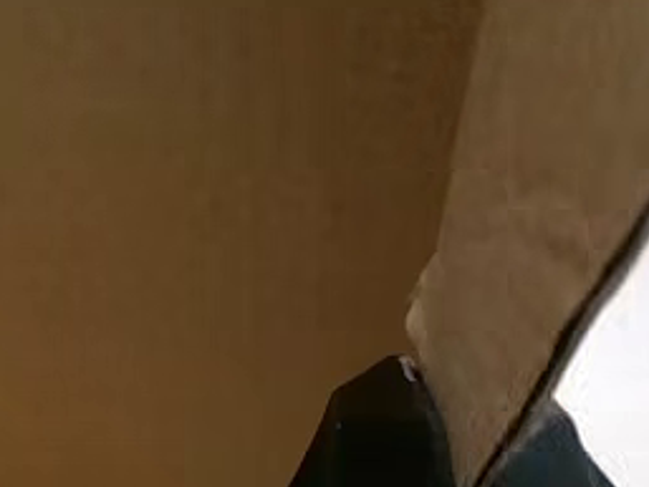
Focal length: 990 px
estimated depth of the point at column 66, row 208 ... 5.4 in
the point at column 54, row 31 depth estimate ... 4.6 in
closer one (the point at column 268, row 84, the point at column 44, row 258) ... the point at column 268, row 84
